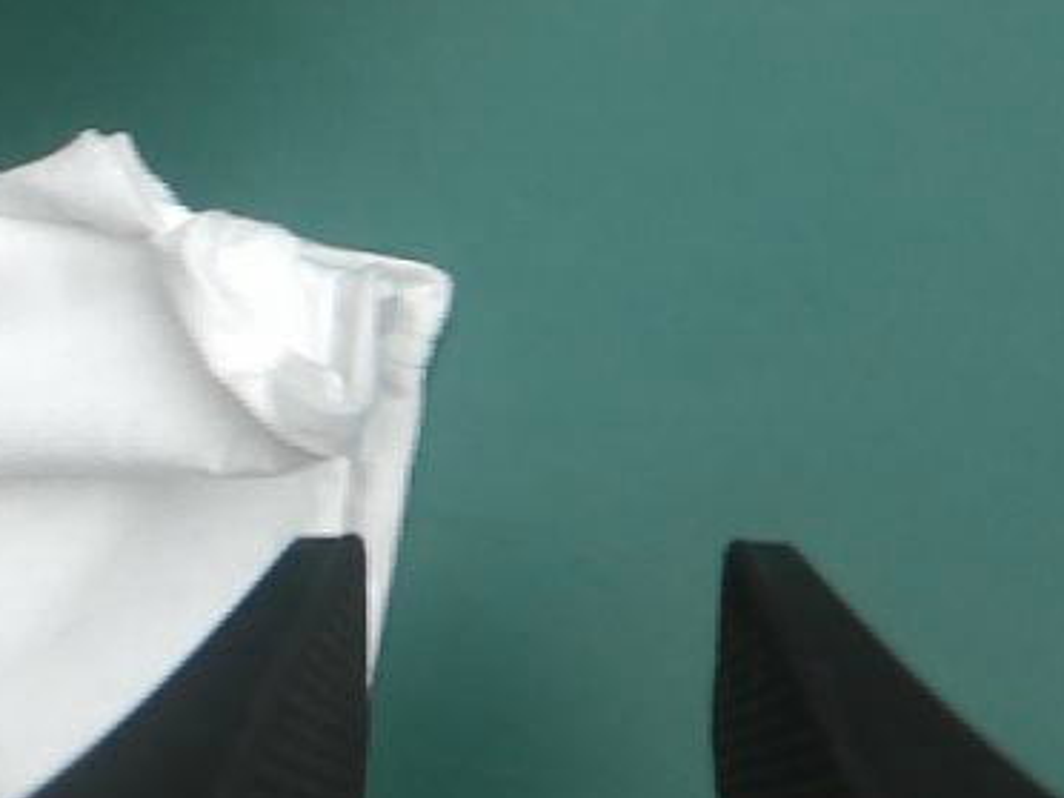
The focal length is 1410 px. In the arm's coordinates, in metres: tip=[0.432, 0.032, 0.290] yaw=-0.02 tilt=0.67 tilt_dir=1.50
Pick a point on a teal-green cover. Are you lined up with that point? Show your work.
Teal-green cover: pixel (902, 78)
Spot straight below the gripper: (483, 683)
Gap right in the picture ~ 0.102 m
Gap up in the picture ~ 0.150 m
Picture right, in the arm's axes = (cos(yaw), sin(yaw)) = (cos(-0.02), sin(-0.02)) = (1.000, -0.020)
Picture up, in the arm's axes = (-sin(yaw), cos(yaw)) = (0.020, 1.000)
Move = gap right * picture right + gap up * picture up = 0.102 * (1.000, -0.020) + 0.150 * (0.020, 1.000) = (0.105, 0.148) m
Target = tip + move = (0.432, 0.032) + (0.105, 0.148) = (0.537, 0.180) m
Distance to move = sqrt(0.105**2 + 0.148**2) = 0.181 m
Lined up (within 0.02 m)? 0.181 >= 0.02, so no
